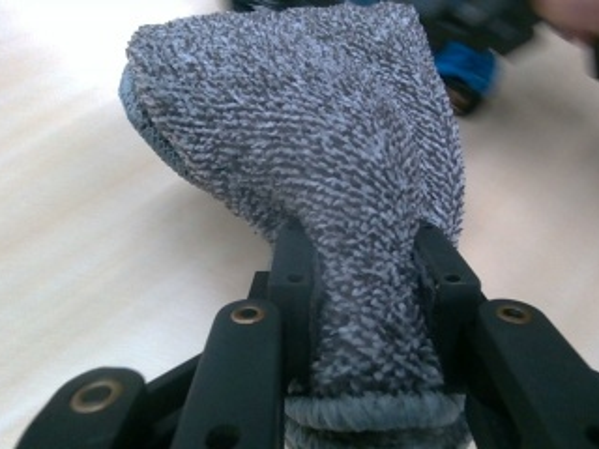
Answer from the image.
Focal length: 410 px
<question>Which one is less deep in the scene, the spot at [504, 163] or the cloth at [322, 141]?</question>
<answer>the cloth at [322, 141]</answer>
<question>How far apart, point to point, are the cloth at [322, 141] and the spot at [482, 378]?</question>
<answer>2.0 in</answer>
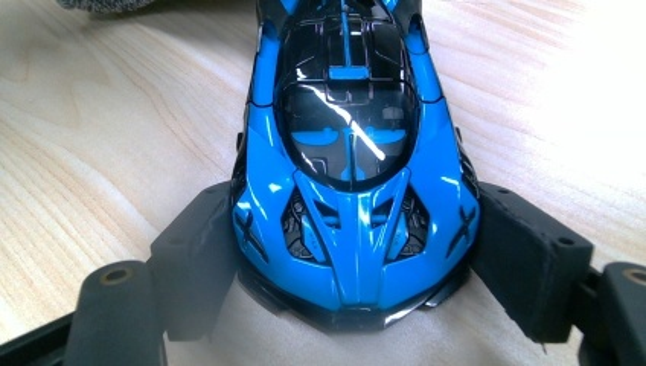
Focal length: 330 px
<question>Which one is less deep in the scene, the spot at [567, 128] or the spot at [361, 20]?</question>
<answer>the spot at [361, 20]</answer>
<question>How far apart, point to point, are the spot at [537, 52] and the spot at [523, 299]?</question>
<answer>5.2 in</answer>
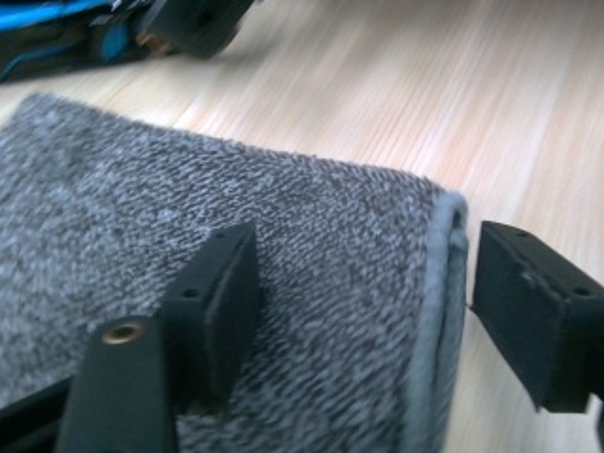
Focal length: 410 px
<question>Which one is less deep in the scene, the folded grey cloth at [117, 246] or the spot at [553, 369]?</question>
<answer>the spot at [553, 369]</answer>
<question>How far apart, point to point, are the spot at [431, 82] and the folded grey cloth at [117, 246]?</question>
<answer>5.0 in</answer>
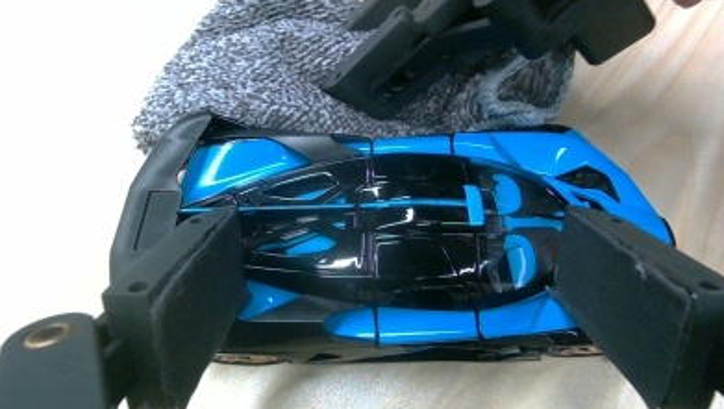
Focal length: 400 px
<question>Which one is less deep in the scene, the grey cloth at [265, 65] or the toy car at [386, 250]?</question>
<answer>the toy car</answer>
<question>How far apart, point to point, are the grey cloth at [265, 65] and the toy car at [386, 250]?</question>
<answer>3.1 in</answer>
